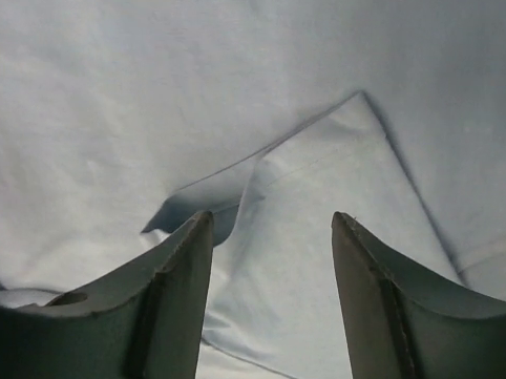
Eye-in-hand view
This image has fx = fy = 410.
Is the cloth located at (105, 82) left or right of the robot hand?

Left

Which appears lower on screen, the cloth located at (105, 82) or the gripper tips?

The gripper tips

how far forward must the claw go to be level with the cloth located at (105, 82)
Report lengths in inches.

Approx. 5.3 in

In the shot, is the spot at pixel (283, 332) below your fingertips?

Yes

